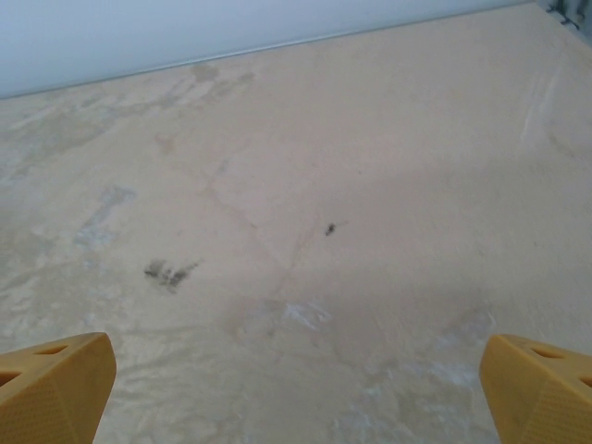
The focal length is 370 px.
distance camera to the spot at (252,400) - 0.160 meters
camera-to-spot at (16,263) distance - 0.241 meters
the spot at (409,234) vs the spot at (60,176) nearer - the spot at (409,234)
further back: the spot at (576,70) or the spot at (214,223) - the spot at (576,70)
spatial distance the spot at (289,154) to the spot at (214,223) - 0.075 meters
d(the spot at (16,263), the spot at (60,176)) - 0.086 meters
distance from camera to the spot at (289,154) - 0.265 meters
